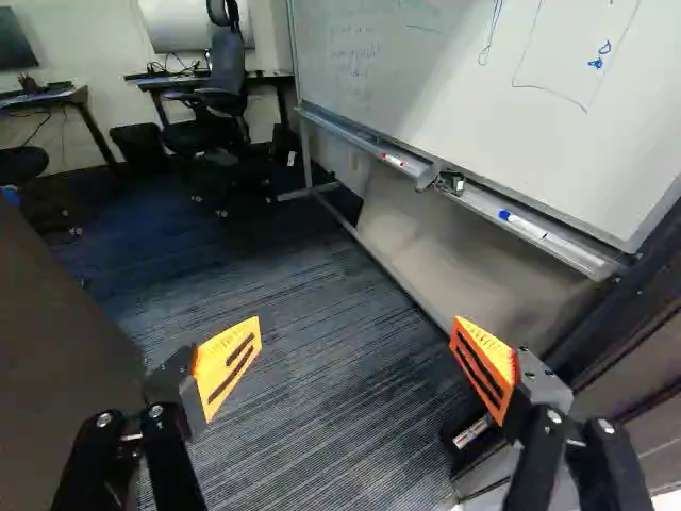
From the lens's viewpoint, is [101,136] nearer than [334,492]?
No

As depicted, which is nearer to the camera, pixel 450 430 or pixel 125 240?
pixel 450 430

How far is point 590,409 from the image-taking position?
344mm

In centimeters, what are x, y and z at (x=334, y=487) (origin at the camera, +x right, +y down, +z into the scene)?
(-4.8, 69.0, 78.1)

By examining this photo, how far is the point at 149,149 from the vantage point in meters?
2.320

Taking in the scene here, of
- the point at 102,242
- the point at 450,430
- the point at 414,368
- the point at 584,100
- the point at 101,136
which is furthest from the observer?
the point at 101,136

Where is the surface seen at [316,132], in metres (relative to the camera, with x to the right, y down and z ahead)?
(-0.296, -1.168, 2.230)

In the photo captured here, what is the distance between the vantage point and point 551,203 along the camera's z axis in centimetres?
57.7

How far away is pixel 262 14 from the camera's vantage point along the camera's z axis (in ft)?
7.566

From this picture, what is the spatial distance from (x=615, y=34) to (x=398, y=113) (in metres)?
0.597

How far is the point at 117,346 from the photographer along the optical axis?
877 mm

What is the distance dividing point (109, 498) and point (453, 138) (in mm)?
890

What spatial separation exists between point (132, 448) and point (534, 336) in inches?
40.33

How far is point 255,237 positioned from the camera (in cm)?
168.3

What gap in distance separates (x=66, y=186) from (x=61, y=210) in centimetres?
60.4

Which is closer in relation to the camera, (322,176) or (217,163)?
(217,163)

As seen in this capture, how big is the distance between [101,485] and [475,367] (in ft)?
0.562

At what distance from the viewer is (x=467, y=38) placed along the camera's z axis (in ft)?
2.029

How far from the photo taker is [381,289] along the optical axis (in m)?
1.372

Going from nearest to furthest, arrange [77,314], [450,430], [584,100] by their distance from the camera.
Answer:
[584,100], [77,314], [450,430]

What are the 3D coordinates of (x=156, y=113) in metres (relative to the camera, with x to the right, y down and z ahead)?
(-1.811, -1.423, 2.343)

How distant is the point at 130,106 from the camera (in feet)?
7.297

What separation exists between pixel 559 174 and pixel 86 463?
2.511 ft
